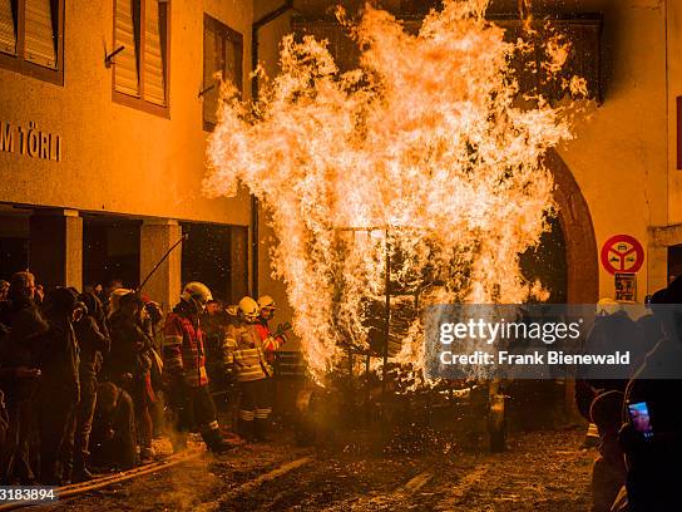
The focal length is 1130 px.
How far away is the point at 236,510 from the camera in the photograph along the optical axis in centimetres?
1003

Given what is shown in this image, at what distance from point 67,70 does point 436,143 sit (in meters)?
7.47

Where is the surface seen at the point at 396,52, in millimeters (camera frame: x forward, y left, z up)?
(19598, -967, 3532)

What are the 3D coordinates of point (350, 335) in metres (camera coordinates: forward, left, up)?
(14.78, -0.12, -1.04)

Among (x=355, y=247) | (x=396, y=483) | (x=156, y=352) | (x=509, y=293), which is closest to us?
(x=396, y=483)

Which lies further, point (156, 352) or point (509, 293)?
point (509, 293)

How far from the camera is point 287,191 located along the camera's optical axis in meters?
20.3

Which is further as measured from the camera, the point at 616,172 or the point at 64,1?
the point at 616,172

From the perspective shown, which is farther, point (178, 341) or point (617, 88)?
point (617, 88)

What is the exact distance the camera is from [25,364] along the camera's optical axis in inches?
419

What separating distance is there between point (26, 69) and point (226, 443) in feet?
16.3

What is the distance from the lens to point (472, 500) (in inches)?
417

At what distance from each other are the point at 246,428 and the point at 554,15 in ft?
31.3

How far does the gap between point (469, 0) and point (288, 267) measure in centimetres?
586

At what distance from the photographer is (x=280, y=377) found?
48.4 feet

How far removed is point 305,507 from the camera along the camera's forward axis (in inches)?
399

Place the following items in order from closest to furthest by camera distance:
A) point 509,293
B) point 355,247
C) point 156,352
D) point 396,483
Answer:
point 396,483, point 156,352, point 355,247, point 509,293

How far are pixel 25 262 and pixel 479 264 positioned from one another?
825 cm

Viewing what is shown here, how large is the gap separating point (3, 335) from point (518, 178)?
39.5ft

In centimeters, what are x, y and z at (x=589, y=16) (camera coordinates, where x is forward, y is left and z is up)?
(1957, -432, 414)

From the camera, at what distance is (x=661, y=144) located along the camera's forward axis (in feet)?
65.3

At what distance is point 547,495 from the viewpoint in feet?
36.0

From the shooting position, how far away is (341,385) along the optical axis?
14384 millimetres
